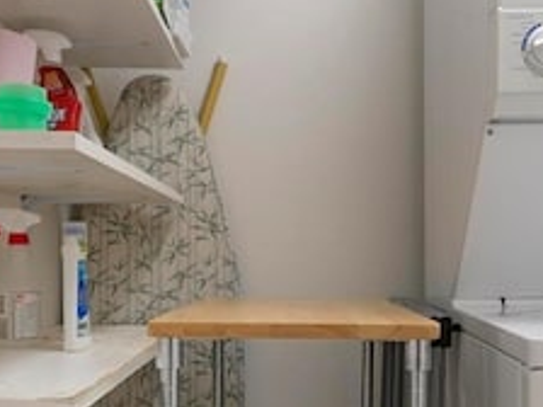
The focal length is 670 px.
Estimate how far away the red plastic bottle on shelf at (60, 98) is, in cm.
134.9
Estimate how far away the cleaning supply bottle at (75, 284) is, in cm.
135.8
